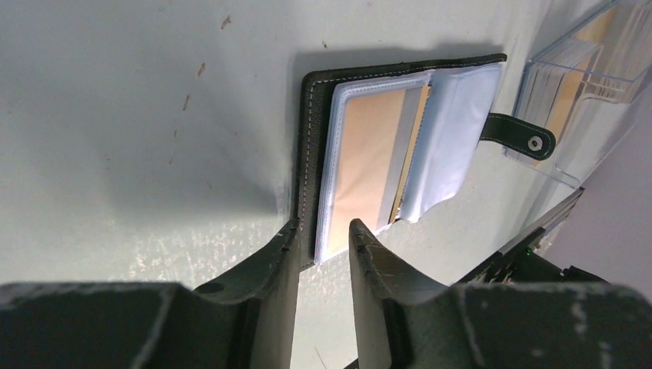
whats closer to the camera the stud @ (536, 144) or the spot at pixel (128, 264) Answer: spot at pixel (128, 264)
whats closer to the camera the spot at pixel (441, 169) or the spot at pixel (325, 101) Answer: spot at pixel (325, 101)
whats closer to the camera the spot at pixel (418, 81) or the spot at pixel (476, 273) Answer: spot at pixel (418, 81)
whats closer to the camera the spot at pixel (570, 243) or the spot at pixel (185, 19) Answer: spot at pixel (185, 19)
Distance between the stud @ (536, 144) and the spot at pixel (418, 81) please
Use cm. Round it. Answer: 11
Distance between the spot at pixel (570, 243) and the spot at pixel (441, 169) please
Use cm. Round it. Answer: 77
how far is the spot at pixel (325, 101) from the spot at pixel (476, 273) in real life
Use cm. Round it. Answer: 41
